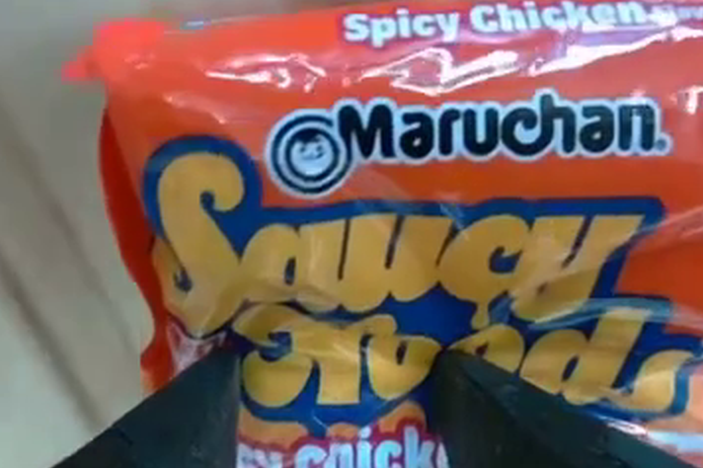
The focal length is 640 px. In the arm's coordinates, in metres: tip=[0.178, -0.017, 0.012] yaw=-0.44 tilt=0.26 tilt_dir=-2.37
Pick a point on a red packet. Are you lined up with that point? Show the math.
Red packet: at (459, 257)
Spot straight below the gripper: (357, 385)
Error right in the image ≈ 0.014 m
Error up in the image ≈ 0.025 m
Image right, in the arm's axes = (cos(yaw), sin(yaw)) = (cos(-0.44), sin(-0.44)) = (0.905, -0.426)
Image up, in the arm's axes = (-sin(yaw), cos(yaw)) = (0.426, 0.905)
Move = error right × image right + error up × image up = 0.014 × (0.905, -0.426) + 0.025 × (0.426, 0.905) = (0.023, 0.017) m
Target = tip + move = (0.178, -0.017) + (0.023, 0.017) = (0.201, 0.000) m
Length of the move = √(0.023² + 0.017²) = 0.029 m
Lined up (within 0.02 m)? 0.029 ≥ 0.02, so no
